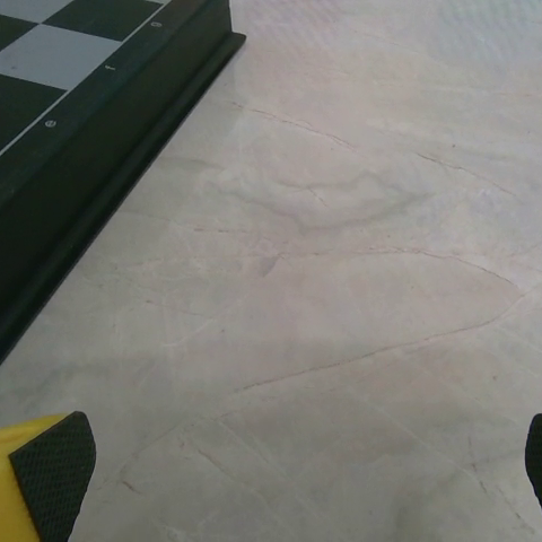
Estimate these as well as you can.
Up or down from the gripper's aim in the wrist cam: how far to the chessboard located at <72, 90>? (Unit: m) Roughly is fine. up by 0.06
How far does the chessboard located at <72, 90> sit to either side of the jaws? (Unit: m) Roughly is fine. left by 0.09
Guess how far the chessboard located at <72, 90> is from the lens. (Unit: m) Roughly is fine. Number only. 0.17
